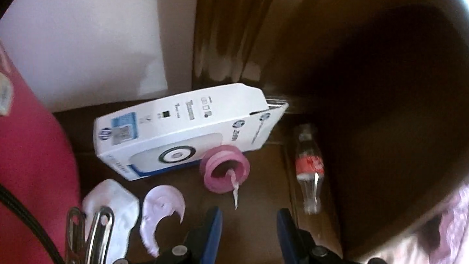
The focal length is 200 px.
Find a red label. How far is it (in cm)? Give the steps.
Position in the image: (309, 167)
Endpoints: (295, 164), (323, 164)
Span in the image = 323 - 295 = 28 px
Physical span ~ 3.1 cm
Depth = focal length * physical span / span in the image = 200 * 3.1 / 28 = 22.1 cm
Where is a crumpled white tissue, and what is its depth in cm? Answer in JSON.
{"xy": [123, 216], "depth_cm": 15.6}
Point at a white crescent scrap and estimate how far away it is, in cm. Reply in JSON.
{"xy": [162, 206], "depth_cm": 18.8}
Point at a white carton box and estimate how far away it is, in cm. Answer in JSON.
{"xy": [178, 131], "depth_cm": 14.1}
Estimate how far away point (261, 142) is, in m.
0.218
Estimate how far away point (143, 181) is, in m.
0.191
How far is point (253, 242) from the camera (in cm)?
20.1
